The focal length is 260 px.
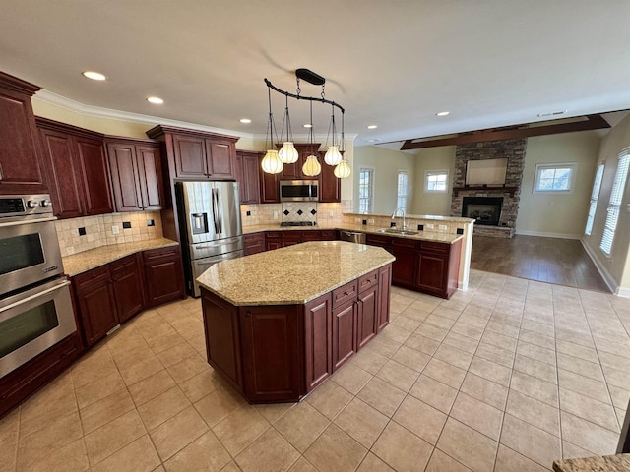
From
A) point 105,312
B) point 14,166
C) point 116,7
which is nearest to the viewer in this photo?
point 116,7

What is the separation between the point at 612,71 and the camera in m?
2.41

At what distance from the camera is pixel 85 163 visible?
2.82 m

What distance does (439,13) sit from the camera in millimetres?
1574

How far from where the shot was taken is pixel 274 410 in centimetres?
187

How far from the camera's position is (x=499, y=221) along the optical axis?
27.2ft

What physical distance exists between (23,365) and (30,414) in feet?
1.15

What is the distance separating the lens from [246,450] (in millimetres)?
1582

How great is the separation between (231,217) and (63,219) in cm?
186

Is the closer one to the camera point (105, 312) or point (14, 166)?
point (14, 166)

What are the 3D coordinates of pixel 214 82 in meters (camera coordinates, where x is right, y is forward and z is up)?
(-0.99, 2.52, 1.52)

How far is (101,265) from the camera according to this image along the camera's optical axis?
264 centimetres

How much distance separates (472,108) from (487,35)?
207 centimetres

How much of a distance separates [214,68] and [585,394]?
4.01 metres

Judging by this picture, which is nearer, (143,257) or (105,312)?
(105,312)

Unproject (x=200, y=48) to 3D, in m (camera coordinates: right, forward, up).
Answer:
(-0.86, 1.92, 1.41)

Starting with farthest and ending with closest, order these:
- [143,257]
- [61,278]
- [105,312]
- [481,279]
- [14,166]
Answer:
[481,279] → [143,257] → [105,312] → [61,278] → [14,166]

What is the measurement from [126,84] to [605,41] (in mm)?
4053

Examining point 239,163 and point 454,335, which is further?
point 239,163

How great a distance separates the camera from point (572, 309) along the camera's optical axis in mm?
3289

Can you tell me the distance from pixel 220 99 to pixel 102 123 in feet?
5.33

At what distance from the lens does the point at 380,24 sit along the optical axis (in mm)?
1672

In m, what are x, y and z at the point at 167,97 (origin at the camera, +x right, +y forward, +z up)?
(-1.67, 2.90, 1.57)
